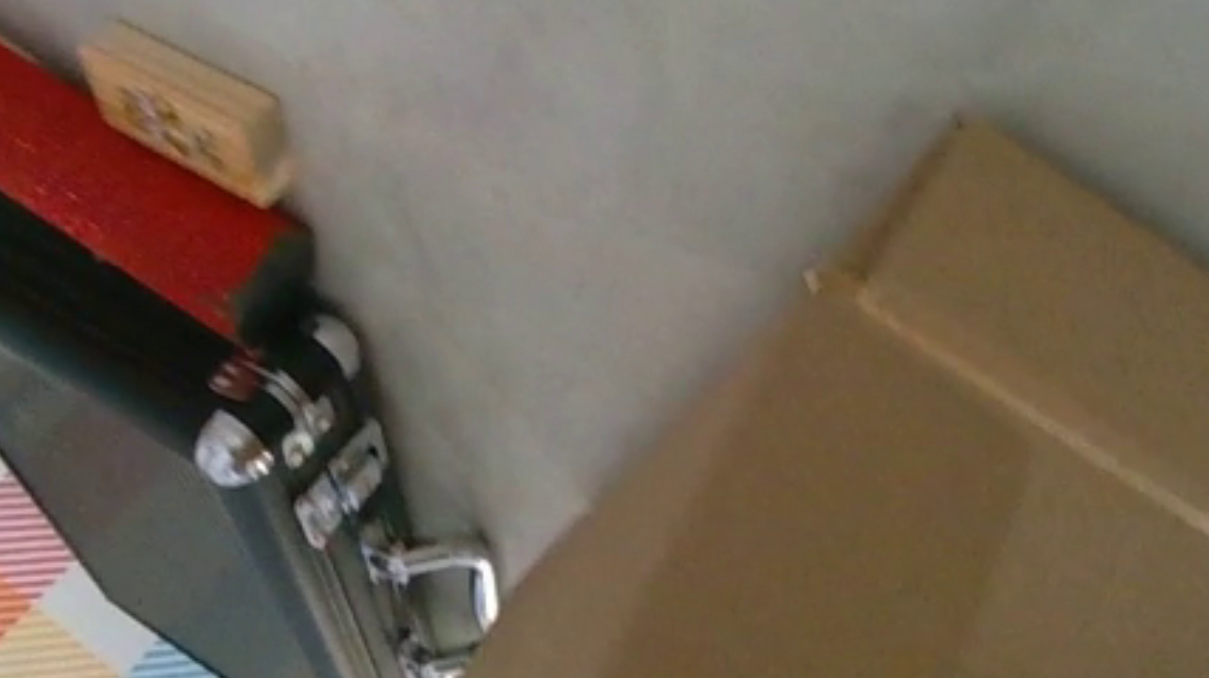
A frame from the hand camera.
If the box at (831, 563) were pushed to the right in the image, would it end up nearer the photo's centre?
Answer:
no
Would lifting the black case at (216, 478) straight up in the picture leave it on the left side of the image?
Answer:
yes
